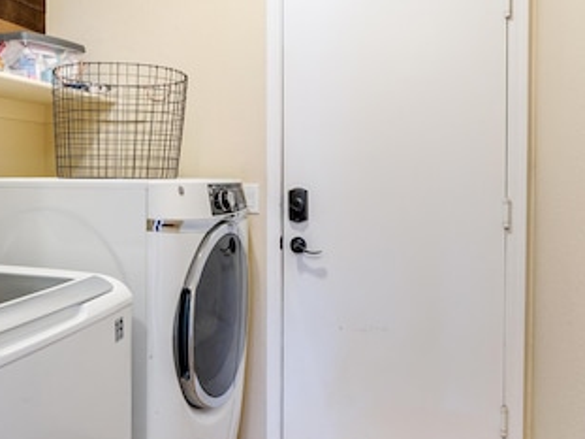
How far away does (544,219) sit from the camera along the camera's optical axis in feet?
5.91

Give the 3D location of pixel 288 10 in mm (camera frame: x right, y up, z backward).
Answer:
(-22, 822, -2067)

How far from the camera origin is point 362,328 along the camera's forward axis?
83.5 inches

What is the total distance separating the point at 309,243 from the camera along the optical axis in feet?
7.00

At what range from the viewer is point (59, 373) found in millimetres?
1009

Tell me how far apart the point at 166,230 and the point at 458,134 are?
1116 mm

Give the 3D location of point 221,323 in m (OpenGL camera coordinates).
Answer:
(-0.25, -0.34, -1.83)

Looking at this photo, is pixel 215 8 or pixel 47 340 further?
pixel 215 8

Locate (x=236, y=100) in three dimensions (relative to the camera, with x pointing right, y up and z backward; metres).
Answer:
(-0.24, 0.49, -2.16)

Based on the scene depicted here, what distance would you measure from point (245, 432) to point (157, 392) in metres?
0.89

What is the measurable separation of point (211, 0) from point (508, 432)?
77.2 inches

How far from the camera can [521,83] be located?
1907 millimetres

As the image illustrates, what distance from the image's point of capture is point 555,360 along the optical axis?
1.66m

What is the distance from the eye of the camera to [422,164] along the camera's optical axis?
6.60 feet

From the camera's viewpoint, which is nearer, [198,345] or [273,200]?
[198,345]

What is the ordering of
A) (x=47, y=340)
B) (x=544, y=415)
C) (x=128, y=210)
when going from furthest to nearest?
(x=544, y=415) > (x=128, y=210) > (x=47, y=340)

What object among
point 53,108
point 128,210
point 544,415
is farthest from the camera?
point 53,108

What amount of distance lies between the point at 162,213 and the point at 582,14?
117 cm

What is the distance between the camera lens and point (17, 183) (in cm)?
153

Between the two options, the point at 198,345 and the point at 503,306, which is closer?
the point at 198,345

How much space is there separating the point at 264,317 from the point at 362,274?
43cm

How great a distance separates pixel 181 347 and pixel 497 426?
1204 millimetres

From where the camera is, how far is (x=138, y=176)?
2188 millimetres
